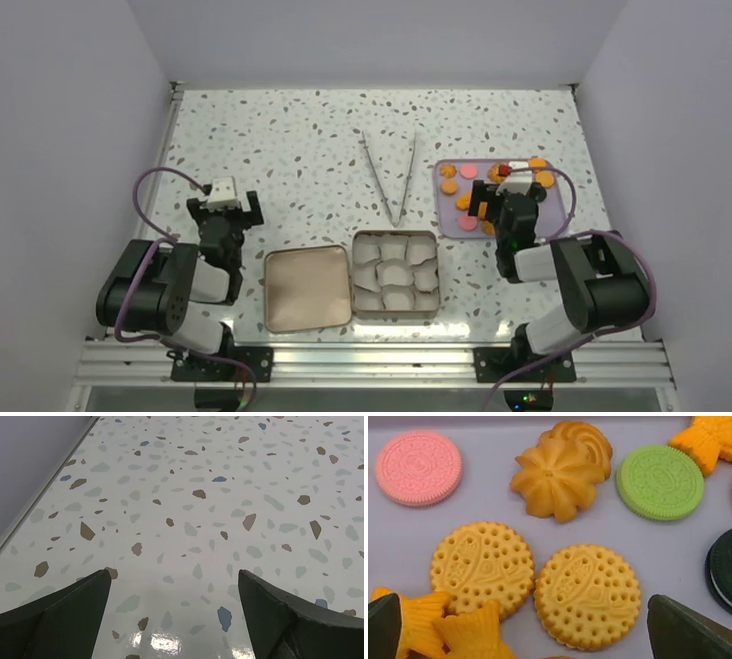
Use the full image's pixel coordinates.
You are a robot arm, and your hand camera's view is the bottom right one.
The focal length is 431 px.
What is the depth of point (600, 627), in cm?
18.3
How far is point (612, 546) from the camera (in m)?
0.210
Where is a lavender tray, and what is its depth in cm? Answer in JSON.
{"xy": [487, 487], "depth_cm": 22.0}
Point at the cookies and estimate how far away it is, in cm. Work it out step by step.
Position in the image: (480, 567)
Edge pixels: (430, 563), (534, 573)
Size in pixels = sqrt((534 - 430)^2 + (573 - 563)^2) = 104 px
True size: about 4.6 cm
Depth = focal length * true size / size in pixels = 431 * 4.6 / 104 = 19.1 cm
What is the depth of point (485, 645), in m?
0.170
